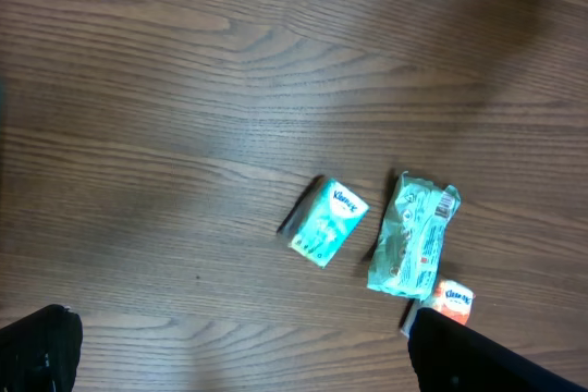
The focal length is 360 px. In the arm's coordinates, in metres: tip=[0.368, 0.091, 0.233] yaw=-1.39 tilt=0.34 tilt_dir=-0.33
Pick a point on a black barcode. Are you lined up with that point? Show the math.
Black barcode: pixel (442, 211)
Going straight down, the gripper lands at: (197, 190)
Error right in the image ≈ 0.240 m
Error up in the image ≈ -0.021 m
Image right, in the arm's axes = (cos(yaw), sin(yaw)) = (cos(-1.39), sin(-1.39)) = (0.180, -0.984)
Image up, in the arm's axes = (-sin(yaw), cos(yaw)) = (0.984, 0.180)
Move = error right · image right + error up · image up = 0.240 · (0.180, -0.984) + (-0.021) · (0.984, 0.180) = (0.023, -0.240) m
Target = tip + move = (0.368, 0.091) + (0.023, -0.240) = (0.391, -0.149) m
Distance to move = √(0.023² + (-0.240)²) = 0.241 m
Lined up (within 0.02 m)? 0.241 ≥ 0.02, so no
